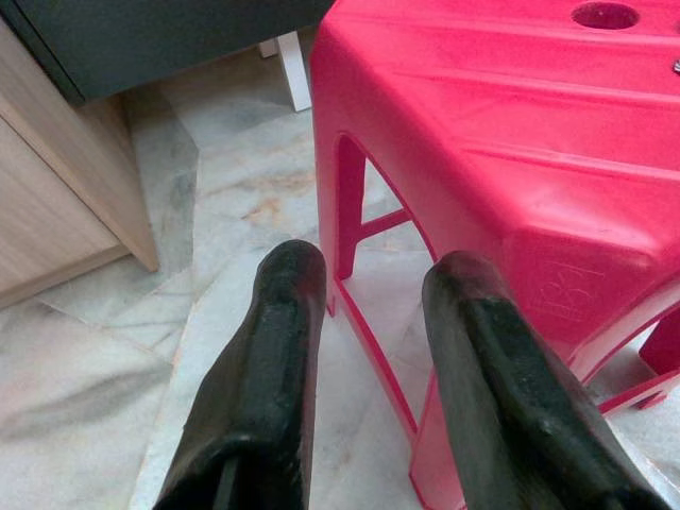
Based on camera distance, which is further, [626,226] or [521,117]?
[521,117]

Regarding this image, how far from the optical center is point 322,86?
316 millimetres

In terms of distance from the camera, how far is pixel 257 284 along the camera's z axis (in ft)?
0.280

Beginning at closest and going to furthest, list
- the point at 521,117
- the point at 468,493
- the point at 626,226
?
1. the point at 468,493
2. the point at 626,226
3. the point at 521,117

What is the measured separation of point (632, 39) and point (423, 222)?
0.475 ft

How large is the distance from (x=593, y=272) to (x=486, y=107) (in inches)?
3.66

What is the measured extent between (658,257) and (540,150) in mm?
63

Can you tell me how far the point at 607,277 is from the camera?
0.162 m

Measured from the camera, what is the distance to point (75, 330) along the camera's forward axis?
691mm

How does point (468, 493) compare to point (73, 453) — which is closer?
point (468, 493)

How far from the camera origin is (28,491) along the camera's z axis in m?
0.565

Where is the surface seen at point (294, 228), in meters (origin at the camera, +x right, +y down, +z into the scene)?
(-0.084, -0.042, 0.764)

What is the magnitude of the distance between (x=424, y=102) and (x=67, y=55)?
588 mm

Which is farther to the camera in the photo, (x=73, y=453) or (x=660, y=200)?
(x=73, y=453)

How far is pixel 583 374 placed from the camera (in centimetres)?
21.7

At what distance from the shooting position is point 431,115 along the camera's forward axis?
0.208 metres

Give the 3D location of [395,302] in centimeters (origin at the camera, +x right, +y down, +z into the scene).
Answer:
(8.1, 7.5, 65.5)

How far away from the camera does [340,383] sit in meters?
0.597

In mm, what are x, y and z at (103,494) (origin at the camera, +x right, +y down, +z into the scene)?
(-307, 312, 552)

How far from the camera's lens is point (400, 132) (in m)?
0.226

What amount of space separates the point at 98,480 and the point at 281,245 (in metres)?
0.628

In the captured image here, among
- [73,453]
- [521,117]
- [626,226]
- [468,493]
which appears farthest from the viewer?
[73,453]

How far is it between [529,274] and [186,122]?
0.938 m
